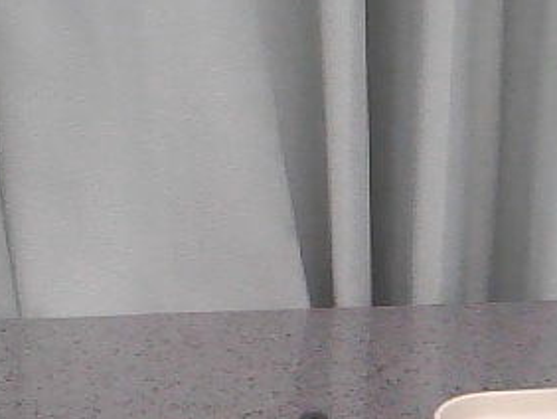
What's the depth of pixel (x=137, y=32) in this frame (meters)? 0.608 meters
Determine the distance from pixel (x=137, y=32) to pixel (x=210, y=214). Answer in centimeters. 12.2 centimeters
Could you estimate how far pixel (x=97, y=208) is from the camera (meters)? 0.628 meters
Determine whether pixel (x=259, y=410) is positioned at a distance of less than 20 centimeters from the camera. No
